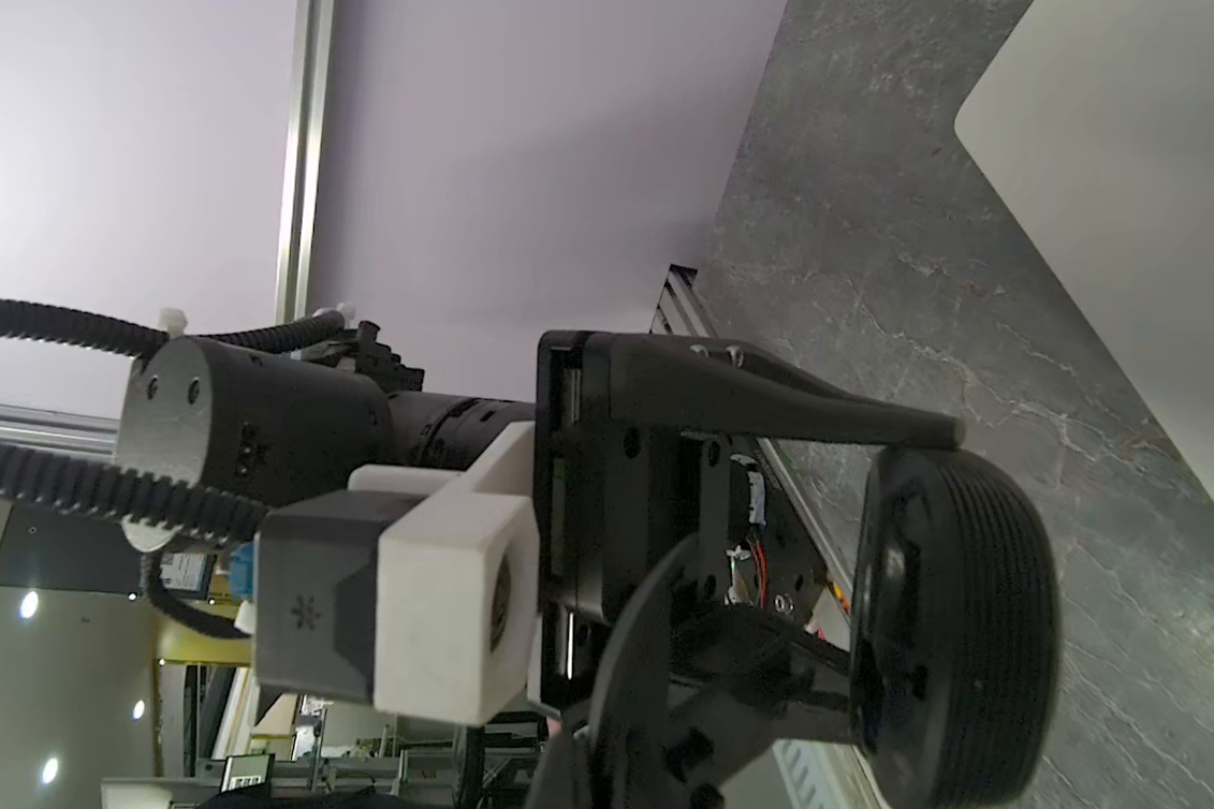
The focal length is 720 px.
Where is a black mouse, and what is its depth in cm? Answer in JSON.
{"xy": [959, 623], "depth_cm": 12.3}
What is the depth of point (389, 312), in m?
0.749
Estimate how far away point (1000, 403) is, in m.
0.329
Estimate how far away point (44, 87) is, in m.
0.620
